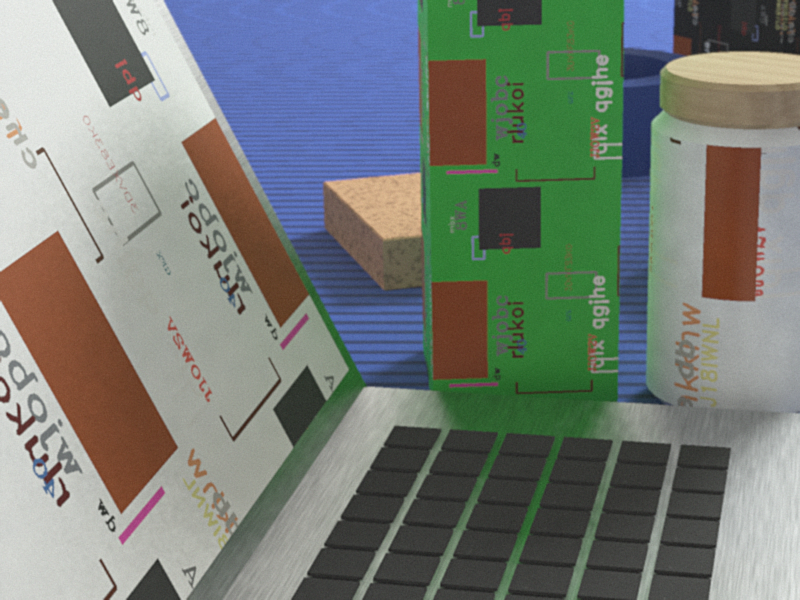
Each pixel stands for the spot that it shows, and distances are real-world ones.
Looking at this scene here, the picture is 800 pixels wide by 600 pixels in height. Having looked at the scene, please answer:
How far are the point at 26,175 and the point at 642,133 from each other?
0.52 metres

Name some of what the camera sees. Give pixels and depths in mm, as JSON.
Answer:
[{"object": "jar", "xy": [726, 234], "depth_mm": 635}]

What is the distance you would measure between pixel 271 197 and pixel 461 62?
0.34 m

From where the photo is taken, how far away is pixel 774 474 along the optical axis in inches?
23.31

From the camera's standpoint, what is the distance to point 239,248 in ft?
2.04

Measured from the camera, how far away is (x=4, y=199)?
1.633 ft

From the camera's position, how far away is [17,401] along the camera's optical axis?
1.527 feet

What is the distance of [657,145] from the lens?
650 millimetres

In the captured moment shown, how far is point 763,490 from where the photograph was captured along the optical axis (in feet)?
1.91

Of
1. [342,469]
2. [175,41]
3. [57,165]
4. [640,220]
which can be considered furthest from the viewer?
[640,220]

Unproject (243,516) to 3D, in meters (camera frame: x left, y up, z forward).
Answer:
(0.045, -0.063, 0.549)

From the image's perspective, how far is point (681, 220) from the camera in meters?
0.64

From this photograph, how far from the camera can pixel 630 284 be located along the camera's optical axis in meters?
0.82

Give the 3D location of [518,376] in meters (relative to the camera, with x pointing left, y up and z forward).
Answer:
(-0.042, -0.027, 0.674)

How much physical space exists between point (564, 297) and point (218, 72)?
651 mm

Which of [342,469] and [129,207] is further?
[342,469]

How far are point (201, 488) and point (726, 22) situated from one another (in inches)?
25.00

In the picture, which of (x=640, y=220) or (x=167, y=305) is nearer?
(x=167, y=305)
